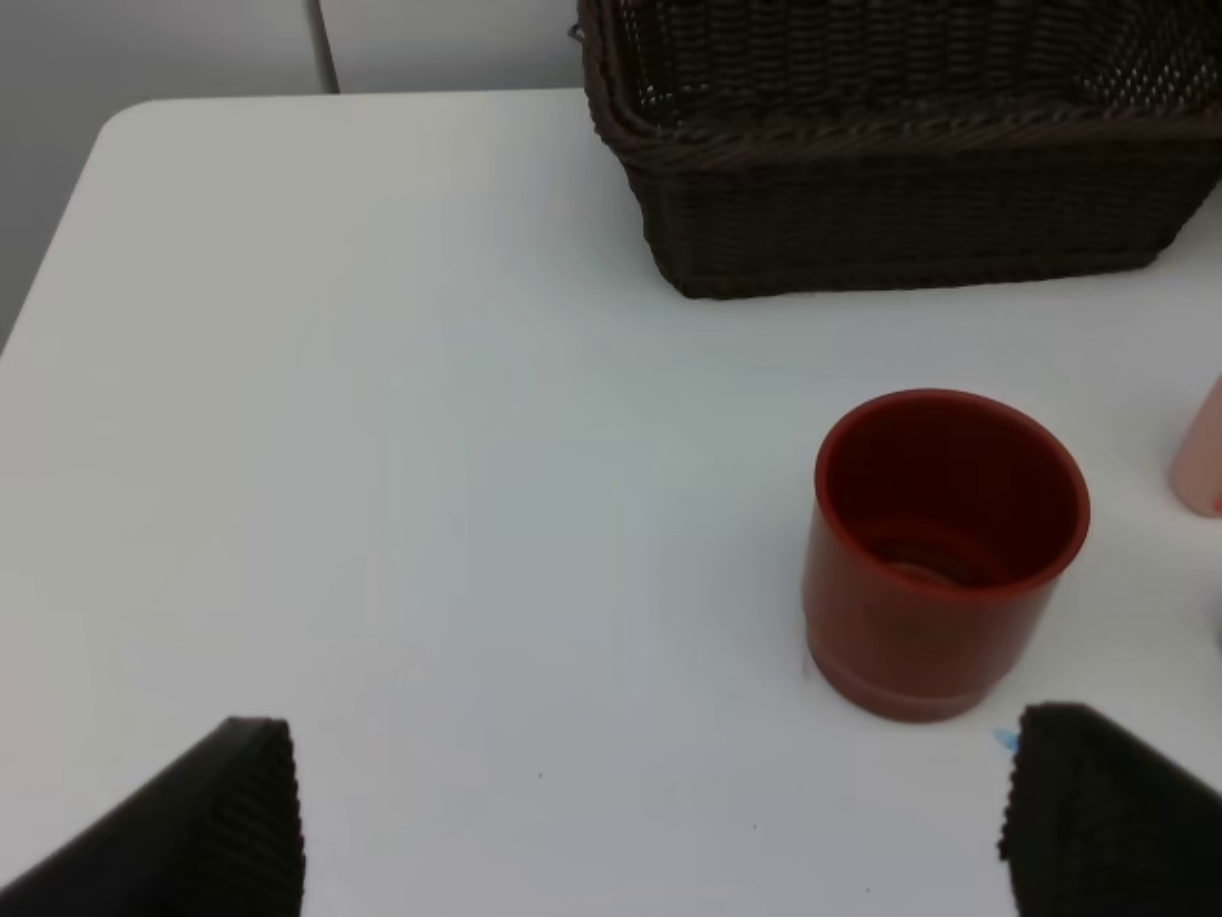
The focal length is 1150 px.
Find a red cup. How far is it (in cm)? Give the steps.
Position in the image: (948, 543)
Edges: (841, 694), (1001, 405)
Apparent span = sqrt((1001 - 841)^2 + (694 - 405)^2) = 330 px
True span ≈ 11.6 cm
Distance from the camera = focal length * true span / apparent span = 1150 * 11.6 / 330 = 40.4 cm
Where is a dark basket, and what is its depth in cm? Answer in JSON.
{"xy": [900, 153], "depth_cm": 47.9}
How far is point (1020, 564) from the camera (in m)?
0.414
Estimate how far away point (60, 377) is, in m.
0.517
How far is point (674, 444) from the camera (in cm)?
50.1
